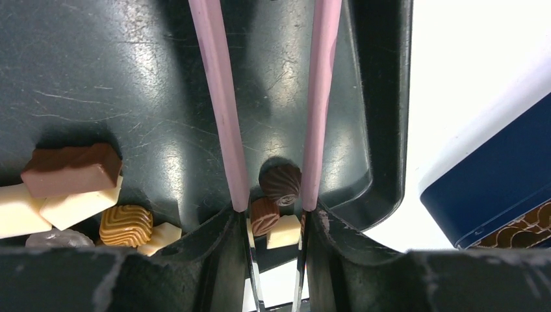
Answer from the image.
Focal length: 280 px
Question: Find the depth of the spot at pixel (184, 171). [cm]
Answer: 17.0 centimetres.

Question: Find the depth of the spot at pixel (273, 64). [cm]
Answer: 13.5 centimetres.

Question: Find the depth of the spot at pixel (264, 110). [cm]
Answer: 15.3 centimetres.

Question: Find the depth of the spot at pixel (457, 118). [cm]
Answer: 20.4 centimetres.

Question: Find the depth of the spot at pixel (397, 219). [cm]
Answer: 30.3 centimetres.

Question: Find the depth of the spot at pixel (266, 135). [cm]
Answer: 16.7 centimetres.

